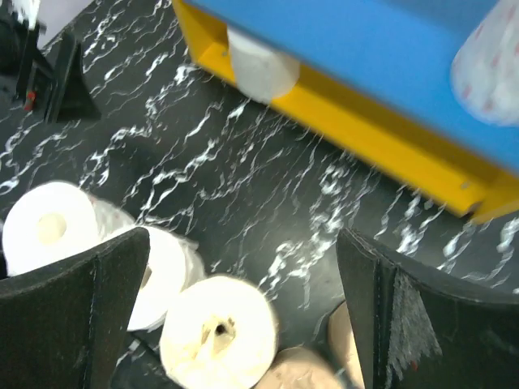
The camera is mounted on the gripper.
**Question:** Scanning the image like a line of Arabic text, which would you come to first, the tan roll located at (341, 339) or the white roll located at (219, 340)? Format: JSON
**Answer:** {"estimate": "the tan roll"}

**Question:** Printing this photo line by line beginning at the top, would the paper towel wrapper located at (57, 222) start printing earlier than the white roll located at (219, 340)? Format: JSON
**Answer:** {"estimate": "yes"}

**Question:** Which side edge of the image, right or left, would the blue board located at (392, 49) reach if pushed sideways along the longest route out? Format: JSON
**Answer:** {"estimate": "left"}

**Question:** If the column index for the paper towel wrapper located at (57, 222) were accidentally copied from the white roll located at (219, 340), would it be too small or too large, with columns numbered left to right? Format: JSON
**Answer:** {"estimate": "too large"}

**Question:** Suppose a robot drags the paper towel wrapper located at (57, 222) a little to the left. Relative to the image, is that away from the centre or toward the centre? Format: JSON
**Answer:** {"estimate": "away from the centre"}

